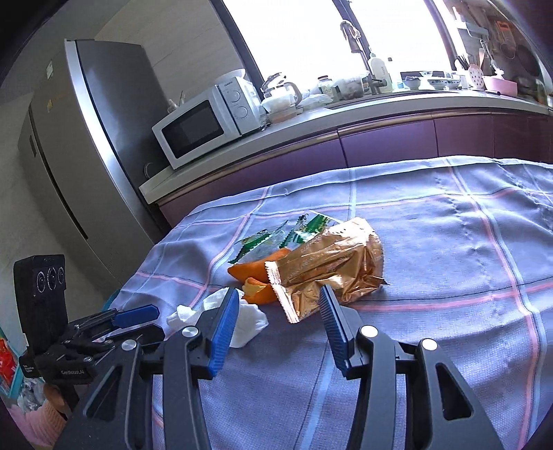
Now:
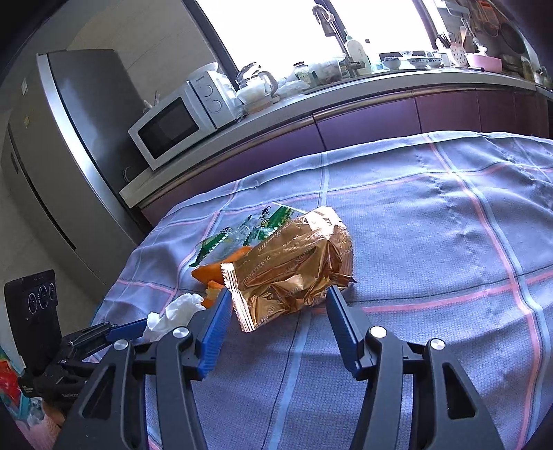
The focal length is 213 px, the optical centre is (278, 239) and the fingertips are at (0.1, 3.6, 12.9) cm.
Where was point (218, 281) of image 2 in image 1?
[258, 278]
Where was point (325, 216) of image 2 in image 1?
[360, 226]
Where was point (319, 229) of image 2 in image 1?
[356, 237]
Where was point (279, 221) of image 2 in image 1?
[316, 227]
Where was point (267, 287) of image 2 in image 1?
[310, 284]
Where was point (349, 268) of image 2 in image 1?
[380, 271]
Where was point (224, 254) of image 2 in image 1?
[261, 254]
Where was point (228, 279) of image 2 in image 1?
[272, 275]
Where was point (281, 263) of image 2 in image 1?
[323, 264]
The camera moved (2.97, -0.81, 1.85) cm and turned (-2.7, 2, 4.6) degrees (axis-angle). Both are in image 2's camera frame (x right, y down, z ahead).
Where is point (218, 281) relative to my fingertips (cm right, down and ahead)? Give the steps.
Same point in image 1: (258, 278)
Lens distortion: small
With the camera's turn undone = (258, 278) rotated by (2.7, -2, -4.6) degrees = (253, 270)
Disparity in x = 253 − 218 = 35 px
Pixels from centre = 253 − 278 = -25 px
Depth = (focal length × move right − pixels from centre × move ahead) ÷ disparity = (213 × 2.97 − (-25) × 1.85) ÷ 35 = (632.61 − (-46.25)) ÷ 35 = 678.86 ÷ 35 = 19.4 cm
Right of the camera ≈ -5.6 cm
Down from the camera ≈ 4.0 cm
From the fingertips = (right, down, depth) − fingertips = (-5.6, 4.0, 19.4) − (0.1, 3.6, 12.9) = (-5.7, 0.4, 6.5) cm
Would the fingertips close on that exact spot? no
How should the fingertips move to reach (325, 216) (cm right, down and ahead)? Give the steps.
Same point in image 1: (360, 226)
Lens distortion: too large to triangulate
Depth ≈ 17.1 cm
Right of the camera = (x − centre x) × depth ÷ focal length = (325 − 278) × 17.1 ÷ 213 = 3.8 cm
Down from the camera = (y − centre y) × depth ÷ focal length = (216 − 239) × 17.1 ÷ 213 = -1.8 cm
From the fingertips = (right, down, depth) − fingertips = (3.8, -1.8, 17.1) − (0.1, 3.6, 12.9) = (3.7, -5.4, 4.2) cm
Would the fingertips close on that exact spot? no
